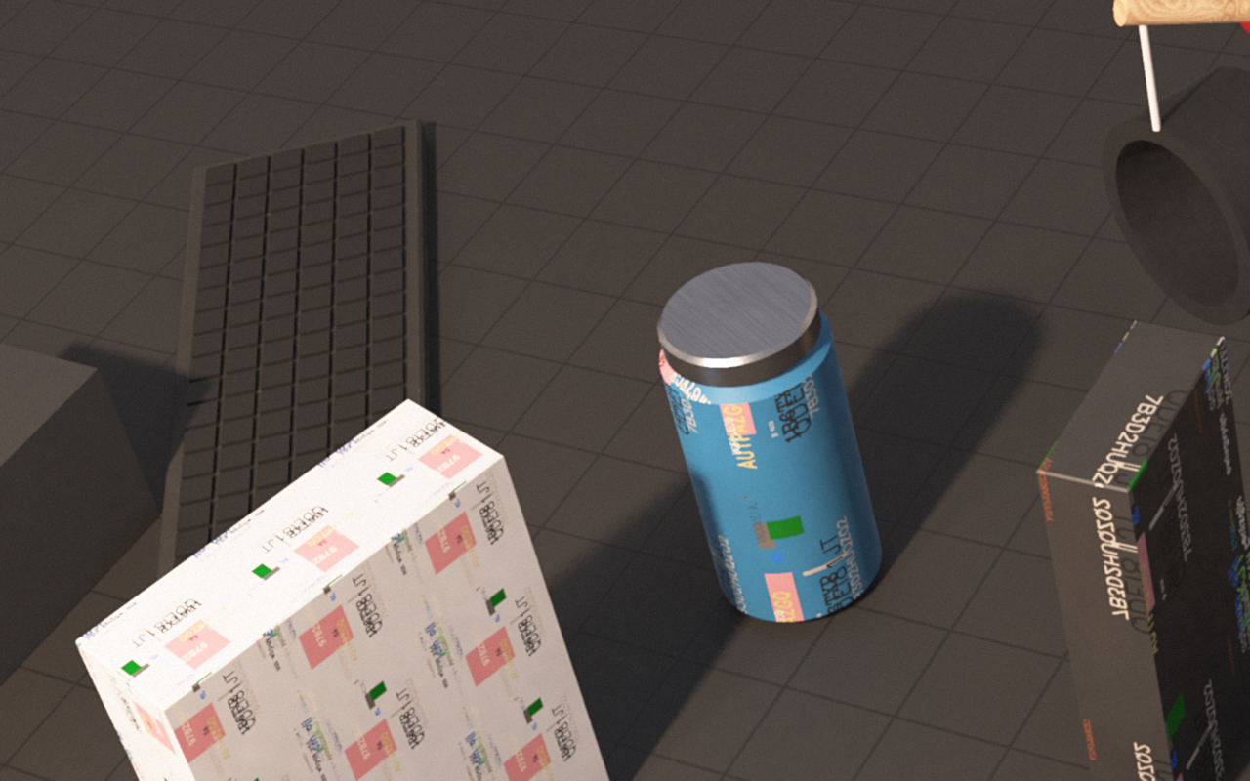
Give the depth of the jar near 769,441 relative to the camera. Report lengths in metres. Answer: 1.27 m
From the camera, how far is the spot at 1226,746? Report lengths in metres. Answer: 1.22 m
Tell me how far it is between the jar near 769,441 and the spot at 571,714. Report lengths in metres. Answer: 0.14 m
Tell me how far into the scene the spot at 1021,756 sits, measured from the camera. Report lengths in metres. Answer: 1.25 m
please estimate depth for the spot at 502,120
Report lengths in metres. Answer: 1.69 m
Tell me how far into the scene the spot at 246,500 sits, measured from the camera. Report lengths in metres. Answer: 1.46 m
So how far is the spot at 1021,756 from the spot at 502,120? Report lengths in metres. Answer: 0.58 m
